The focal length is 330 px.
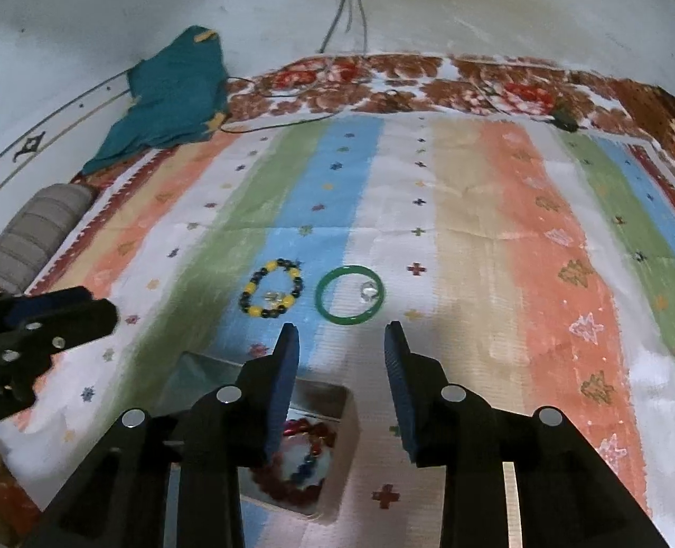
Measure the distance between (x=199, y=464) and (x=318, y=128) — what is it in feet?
2.28

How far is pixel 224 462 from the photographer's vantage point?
0.06 metres

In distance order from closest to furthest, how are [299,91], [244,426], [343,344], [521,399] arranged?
[244,426], [521,399], [343,344], [299,91]

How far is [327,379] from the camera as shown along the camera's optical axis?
0.28 metres

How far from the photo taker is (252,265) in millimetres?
389

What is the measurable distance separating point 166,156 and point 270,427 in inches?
32.78

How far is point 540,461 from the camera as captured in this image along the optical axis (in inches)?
2.02

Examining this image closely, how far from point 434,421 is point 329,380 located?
0.705 ft

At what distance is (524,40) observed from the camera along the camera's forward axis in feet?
2.14

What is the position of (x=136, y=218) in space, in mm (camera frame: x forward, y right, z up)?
(518, -377, 98)

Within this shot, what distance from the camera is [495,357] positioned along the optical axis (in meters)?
0.26

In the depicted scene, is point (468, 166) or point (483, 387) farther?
point (468, 166)

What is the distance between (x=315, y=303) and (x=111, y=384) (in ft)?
0.82

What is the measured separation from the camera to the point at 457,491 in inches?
1.91

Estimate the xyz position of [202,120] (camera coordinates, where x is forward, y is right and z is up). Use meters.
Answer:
(0.771, -0.377, 0.418)

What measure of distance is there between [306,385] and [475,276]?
0.21 m

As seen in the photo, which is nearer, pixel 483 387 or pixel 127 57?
pixel 483 387

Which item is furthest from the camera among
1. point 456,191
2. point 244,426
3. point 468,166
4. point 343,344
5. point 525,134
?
point 525,134

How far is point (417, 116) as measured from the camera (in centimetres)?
63.7

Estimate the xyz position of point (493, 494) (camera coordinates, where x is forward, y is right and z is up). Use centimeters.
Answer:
(4.7, 2.9, -4.3)

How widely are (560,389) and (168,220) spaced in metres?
0.58

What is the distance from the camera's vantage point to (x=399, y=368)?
95 millimetres
